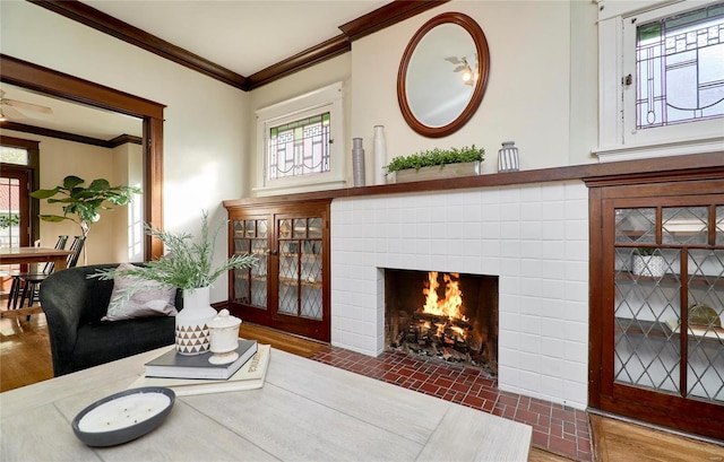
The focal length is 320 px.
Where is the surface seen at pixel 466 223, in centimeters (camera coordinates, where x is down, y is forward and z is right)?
(-5, 209, 69)

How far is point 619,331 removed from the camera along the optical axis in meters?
1.71

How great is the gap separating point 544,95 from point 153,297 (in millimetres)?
2846

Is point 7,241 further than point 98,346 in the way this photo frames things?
Yes

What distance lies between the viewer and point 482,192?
6.67 feet

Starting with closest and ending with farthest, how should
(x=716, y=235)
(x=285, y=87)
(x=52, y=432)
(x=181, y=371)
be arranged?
(x=52, y=432), (x=181, y=371), (x=716, y=235), (x=285, y=87)

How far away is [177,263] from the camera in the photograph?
1165 mm

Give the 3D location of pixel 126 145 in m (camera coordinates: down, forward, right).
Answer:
(-1.52, 5.66, -4.18)

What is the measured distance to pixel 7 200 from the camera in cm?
497

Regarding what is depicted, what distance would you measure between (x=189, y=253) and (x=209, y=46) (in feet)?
9.37

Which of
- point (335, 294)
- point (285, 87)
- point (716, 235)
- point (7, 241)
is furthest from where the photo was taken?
point (7, 241)

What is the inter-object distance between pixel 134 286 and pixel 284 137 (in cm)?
284

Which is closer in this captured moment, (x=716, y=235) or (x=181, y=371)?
(x=181, y=371)

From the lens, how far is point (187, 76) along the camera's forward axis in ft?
10.8

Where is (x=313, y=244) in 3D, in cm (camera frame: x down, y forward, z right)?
(12, 293, -44)

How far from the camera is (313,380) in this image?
1117 millimetres

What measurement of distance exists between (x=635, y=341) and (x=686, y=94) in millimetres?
1383

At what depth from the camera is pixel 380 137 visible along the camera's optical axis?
2.64 m

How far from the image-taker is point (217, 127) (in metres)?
3.59

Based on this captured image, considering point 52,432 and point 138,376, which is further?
point 138,376

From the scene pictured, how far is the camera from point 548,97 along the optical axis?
203 centimetres

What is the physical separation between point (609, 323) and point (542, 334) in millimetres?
329

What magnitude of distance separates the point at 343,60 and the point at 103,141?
209 inches
